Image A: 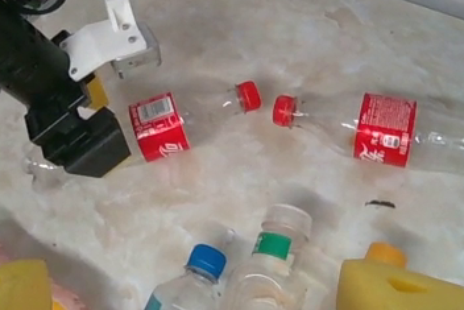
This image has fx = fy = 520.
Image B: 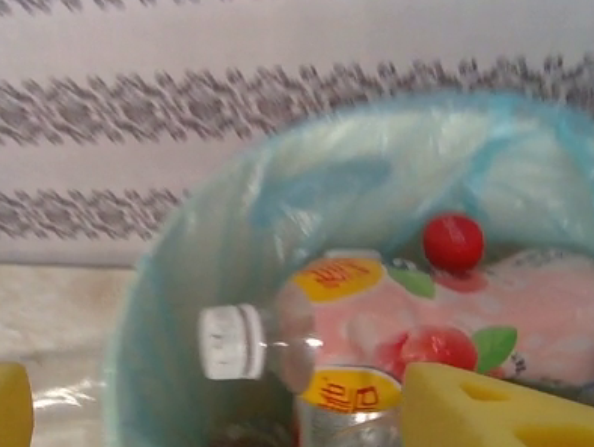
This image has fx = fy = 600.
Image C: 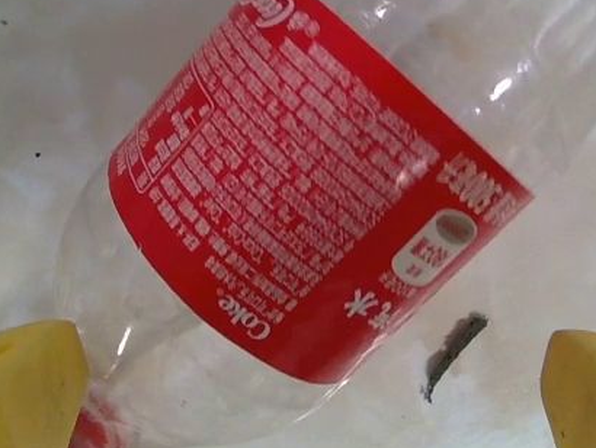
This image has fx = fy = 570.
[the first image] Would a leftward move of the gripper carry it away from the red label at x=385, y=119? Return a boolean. true
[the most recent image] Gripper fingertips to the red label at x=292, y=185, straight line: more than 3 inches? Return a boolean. false
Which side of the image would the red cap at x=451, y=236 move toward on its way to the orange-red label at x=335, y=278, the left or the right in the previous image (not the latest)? left
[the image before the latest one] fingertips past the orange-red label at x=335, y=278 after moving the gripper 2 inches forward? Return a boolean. false
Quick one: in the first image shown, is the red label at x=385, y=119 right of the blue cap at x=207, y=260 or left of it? right
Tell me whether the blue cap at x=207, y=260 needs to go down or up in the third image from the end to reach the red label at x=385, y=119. up
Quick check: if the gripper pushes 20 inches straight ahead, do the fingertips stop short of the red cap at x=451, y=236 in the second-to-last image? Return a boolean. false
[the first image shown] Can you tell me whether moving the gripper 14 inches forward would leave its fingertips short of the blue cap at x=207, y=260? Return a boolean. false
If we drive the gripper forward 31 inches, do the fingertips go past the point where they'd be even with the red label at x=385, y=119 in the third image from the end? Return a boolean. true
